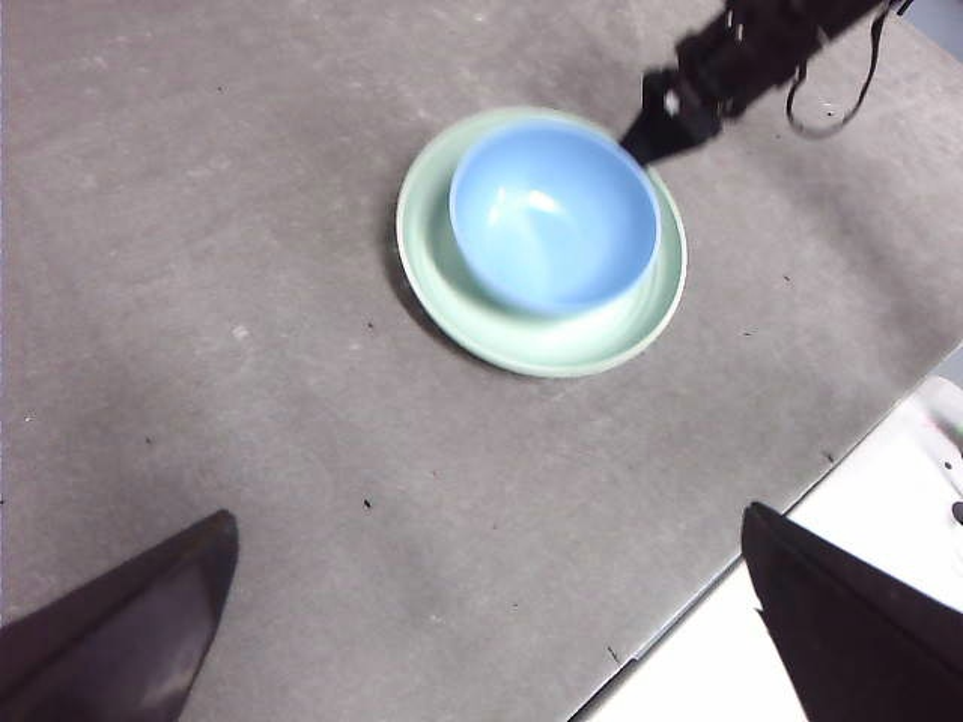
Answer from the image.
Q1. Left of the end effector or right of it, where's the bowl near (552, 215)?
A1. right

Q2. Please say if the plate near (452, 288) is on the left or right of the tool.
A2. left

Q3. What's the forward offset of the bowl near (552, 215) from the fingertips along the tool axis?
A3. 0.416 m

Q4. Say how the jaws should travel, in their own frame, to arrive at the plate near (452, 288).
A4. left by 0.029 m, down by 0.045 m, forward by 0.350 m

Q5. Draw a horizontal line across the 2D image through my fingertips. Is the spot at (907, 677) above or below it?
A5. below

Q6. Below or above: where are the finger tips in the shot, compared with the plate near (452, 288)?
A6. below

